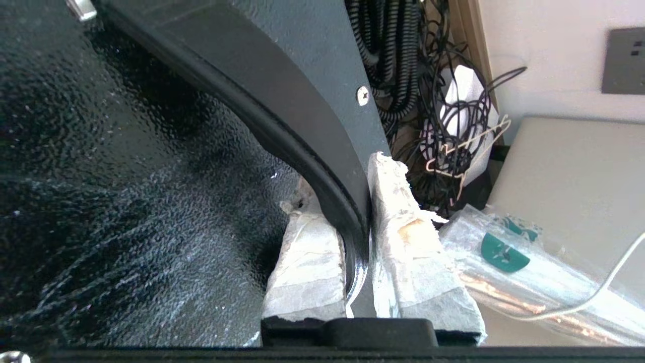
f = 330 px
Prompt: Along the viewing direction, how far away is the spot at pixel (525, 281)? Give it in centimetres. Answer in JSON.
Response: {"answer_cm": 58.9}

